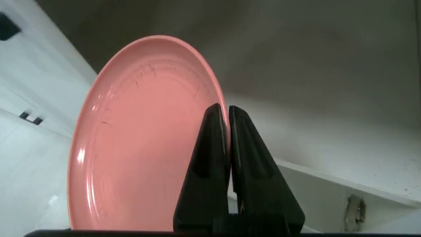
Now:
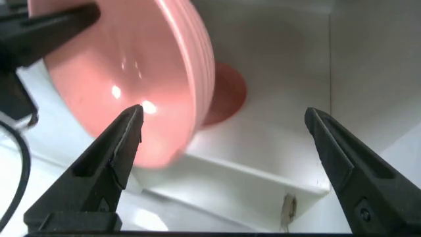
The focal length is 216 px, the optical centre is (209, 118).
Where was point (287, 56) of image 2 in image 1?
[350, 26]
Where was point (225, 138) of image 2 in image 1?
[274, 131]
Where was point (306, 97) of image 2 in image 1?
[379, 76]
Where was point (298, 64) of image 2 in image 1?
[366, 36]
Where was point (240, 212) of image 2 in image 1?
hidden
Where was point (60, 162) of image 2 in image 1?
hidden
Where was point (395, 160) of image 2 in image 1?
out of view
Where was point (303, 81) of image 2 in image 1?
[374, 56]
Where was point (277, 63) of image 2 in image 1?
[337, 37]
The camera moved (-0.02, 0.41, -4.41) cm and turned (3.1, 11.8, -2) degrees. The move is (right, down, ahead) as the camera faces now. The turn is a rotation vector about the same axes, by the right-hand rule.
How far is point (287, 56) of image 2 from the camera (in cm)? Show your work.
Same point in image 1: (350, 26)
Lens distortion: small
Corrected for the turn = (350, 26) rotated by (-3.1, -11.8, 2) degrees = (294, 52)
Shift in x = 294 - 287 = 7 px, too small to triangulate
Estimated depth ~ 49.8 cm
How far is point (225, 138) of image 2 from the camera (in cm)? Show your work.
Same point in image 1: (274, 131)
Lens distortion: small
Corrected for the turn = (274, 131) rotated by (-3.1, -11.8, 2) degrees = (227, 144)
Shift in y = 144 - 138 = 6 px, too small to triangulate
Estimated depth ~ 35.4 cm
